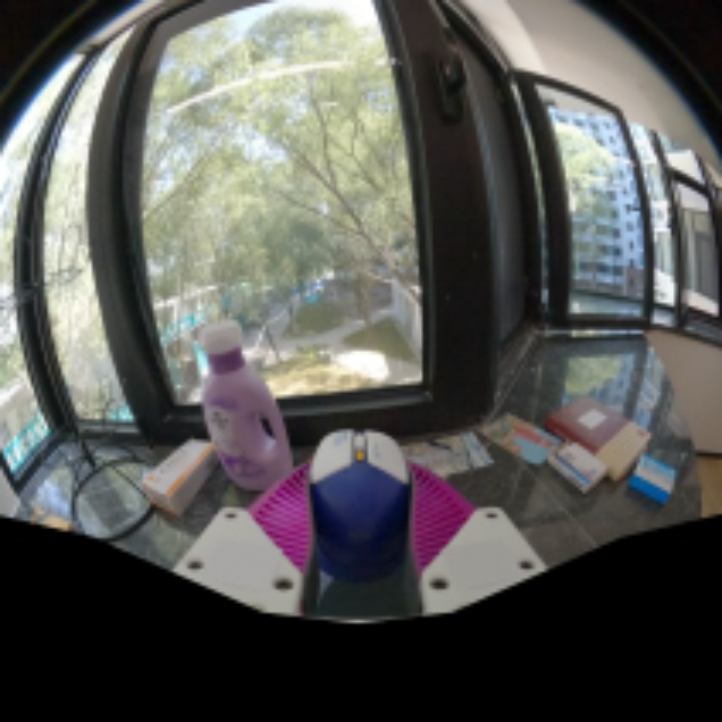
1. What depth does the camera see the spot at pixel <584, 406> at? I need it in cm. Just the number.
47.8
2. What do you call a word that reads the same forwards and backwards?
A palindrome
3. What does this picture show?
A fisheye view shows a dark, shiny windowsill holding a bottle, small boxes and a cable, with a computer mouse in front and trees outside the window.
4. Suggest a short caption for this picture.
Windowsill items with a leafy view
5. The spot at pixel <229, 216> or the spot at pixel <604, 400>, farther from camera?
spot at pixel <604, 400>
6. quick q: the point at pixel <488, 451> farther from cam than the pink bottle at pixel <243, 417>? Answer yes or no.
Yes
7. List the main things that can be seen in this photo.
Windows, trees, buildings, plastic bottle, small boxes, black cable, computer mouse
